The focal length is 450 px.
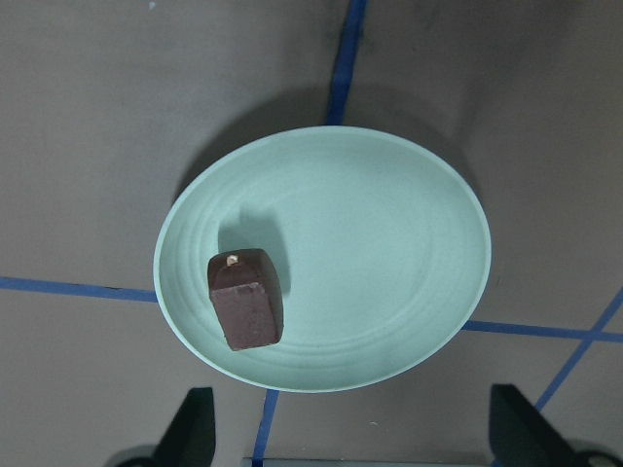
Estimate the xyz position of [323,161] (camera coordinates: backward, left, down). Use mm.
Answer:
(-247, -4, -39)

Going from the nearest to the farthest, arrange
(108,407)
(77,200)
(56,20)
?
(56,20) → (77,200) → (108,407)

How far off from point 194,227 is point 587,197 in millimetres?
240

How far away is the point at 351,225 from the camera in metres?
0.272

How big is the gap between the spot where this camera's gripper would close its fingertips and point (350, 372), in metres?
0.168

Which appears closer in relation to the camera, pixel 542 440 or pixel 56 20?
pixel 542 440

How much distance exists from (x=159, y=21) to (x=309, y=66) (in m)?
0.072

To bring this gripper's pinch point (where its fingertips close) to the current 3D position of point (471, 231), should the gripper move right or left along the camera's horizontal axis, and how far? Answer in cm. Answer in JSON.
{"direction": "right", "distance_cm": 7.9}

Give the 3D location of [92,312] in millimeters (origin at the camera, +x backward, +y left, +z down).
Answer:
(-300, 149, 53)

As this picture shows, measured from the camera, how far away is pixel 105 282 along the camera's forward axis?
0.940 ft

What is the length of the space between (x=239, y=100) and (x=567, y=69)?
17.0 cm

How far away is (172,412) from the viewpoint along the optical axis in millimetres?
364

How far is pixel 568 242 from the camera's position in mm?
298

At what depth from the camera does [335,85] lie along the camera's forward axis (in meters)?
0.228

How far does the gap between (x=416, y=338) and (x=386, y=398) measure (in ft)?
0.299

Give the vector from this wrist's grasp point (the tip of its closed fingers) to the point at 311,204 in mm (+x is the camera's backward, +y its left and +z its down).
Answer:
(-102, 14, -75)

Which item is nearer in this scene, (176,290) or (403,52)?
(403,52)

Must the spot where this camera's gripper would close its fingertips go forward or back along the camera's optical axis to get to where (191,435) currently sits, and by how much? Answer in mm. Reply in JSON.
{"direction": "back", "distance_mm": 41}

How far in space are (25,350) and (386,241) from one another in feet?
0.857

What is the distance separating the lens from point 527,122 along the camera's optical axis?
24.8cm

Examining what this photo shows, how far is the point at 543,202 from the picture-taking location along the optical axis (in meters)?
0.279

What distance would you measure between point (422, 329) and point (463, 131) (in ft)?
0.450

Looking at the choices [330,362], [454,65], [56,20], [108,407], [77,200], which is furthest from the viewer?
[108,407]

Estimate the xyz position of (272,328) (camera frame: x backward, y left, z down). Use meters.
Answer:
(-0.257, 0.025, 0.055)

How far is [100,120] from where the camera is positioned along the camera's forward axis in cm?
22.9

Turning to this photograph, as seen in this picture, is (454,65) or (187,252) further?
(187,252)

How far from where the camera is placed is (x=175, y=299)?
27.3cm
